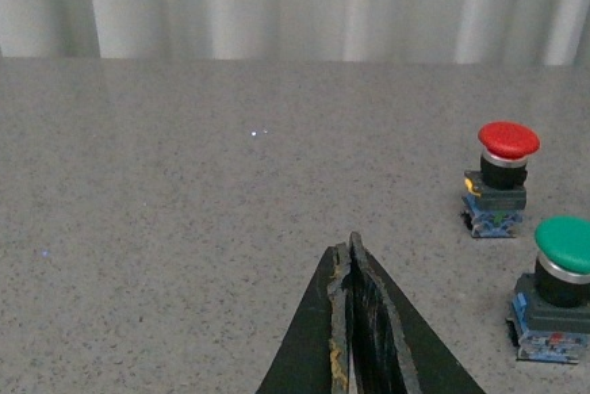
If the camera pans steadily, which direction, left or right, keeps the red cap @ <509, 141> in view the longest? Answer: Right
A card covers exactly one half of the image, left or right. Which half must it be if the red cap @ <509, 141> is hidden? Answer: Right
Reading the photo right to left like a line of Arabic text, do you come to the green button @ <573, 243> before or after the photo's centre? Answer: Before
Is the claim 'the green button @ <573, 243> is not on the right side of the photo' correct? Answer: No
